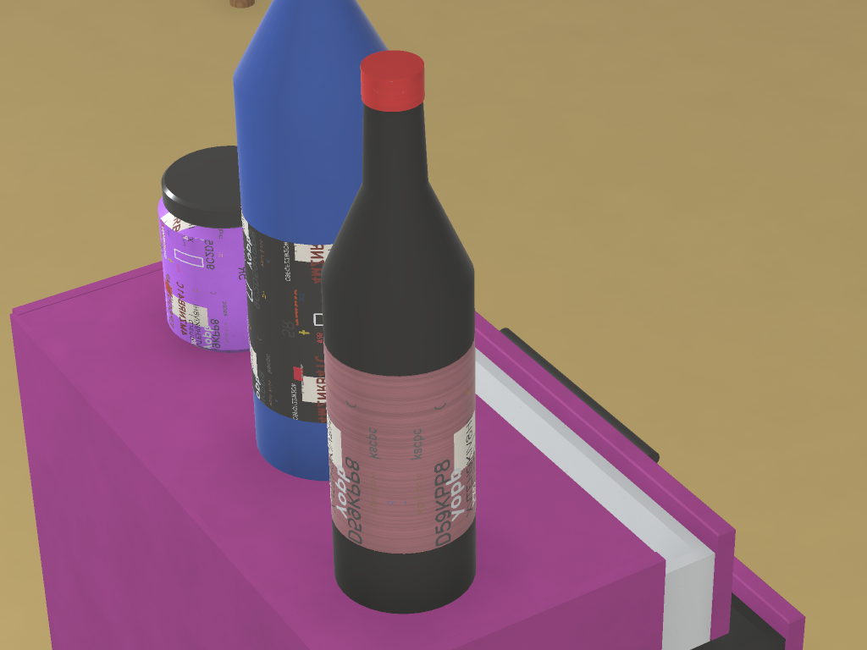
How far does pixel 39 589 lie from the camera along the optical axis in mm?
1895

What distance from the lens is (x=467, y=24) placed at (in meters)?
2.689

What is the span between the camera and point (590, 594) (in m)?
1.320

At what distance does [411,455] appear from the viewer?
4.105 ft

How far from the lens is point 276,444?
140.5 centimetres

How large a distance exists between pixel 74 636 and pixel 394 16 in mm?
1207

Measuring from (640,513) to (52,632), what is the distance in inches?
18.49

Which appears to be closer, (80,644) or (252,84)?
(252,84)

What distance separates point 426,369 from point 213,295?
293 millimetres

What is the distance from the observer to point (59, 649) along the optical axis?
66.41 inches

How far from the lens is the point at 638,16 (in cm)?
270.1

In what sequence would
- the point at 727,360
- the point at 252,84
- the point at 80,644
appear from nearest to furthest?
the point at 252,84 → the point at 80,644 → the point at 727,360

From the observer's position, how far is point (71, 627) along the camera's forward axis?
64.82 inches

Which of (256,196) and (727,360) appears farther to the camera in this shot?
(727,360)

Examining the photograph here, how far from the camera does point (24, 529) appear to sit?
195.8cm

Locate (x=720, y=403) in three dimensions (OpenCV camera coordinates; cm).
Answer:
(23.9, 6.5, 208.9)

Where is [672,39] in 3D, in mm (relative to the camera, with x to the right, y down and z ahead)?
(253, -303, 2654)

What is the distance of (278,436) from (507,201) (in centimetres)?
100.1

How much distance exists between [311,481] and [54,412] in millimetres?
213

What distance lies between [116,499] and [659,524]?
32.3cm

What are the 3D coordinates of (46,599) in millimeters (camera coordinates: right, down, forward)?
(-259, 184, 1677)

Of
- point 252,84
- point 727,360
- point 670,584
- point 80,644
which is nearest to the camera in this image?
point 252,84
